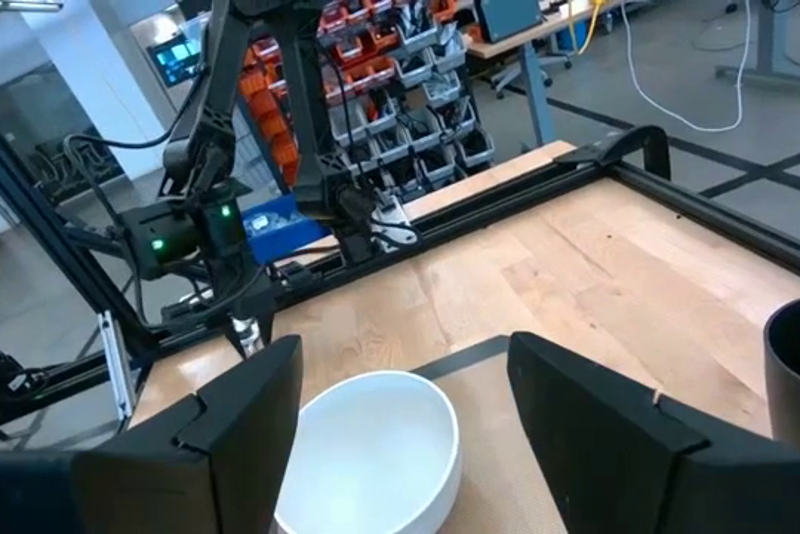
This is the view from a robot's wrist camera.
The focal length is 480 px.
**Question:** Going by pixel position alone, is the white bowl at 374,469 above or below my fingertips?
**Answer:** below

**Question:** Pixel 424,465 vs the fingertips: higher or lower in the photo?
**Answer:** lower

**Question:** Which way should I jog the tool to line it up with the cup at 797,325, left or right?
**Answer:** right

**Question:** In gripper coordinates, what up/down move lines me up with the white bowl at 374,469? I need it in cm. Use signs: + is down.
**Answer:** 25.0

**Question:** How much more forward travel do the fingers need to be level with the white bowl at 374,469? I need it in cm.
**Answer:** 23.1

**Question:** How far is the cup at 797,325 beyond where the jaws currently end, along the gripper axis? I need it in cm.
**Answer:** 12.7

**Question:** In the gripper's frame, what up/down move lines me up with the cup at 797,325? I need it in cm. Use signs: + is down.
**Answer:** 5.9

